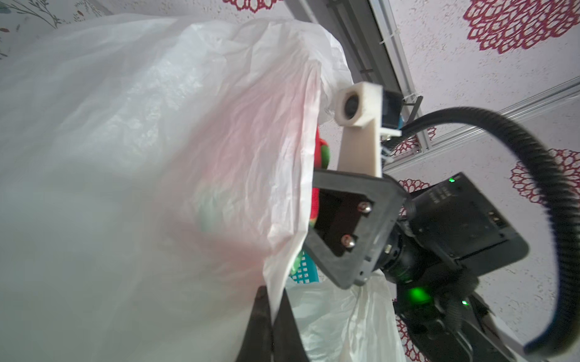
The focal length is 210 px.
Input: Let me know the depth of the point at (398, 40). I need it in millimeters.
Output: Roughly 485 millimeters.
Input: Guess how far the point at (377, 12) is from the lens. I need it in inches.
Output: Roughly 16.9 inches.
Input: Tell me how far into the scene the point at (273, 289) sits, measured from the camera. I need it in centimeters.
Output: Roughly 8.2 centimeters.
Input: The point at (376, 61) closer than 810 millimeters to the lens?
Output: Yes.
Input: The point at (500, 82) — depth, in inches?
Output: Roughly 25.1 inches.
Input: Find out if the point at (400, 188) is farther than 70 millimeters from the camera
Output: Yes.
